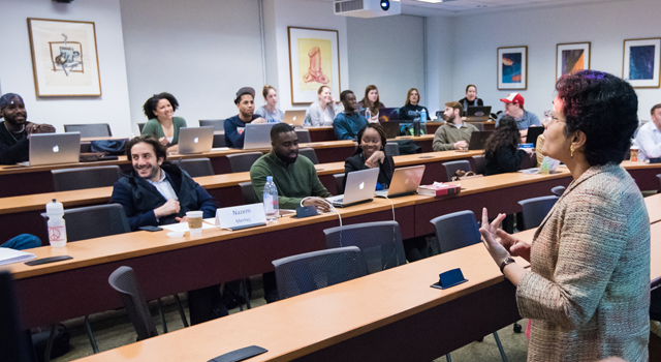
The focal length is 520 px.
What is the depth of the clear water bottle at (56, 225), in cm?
245.5
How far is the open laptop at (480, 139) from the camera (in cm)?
603.1
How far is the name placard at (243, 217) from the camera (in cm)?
276.8
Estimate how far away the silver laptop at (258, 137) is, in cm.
541.8
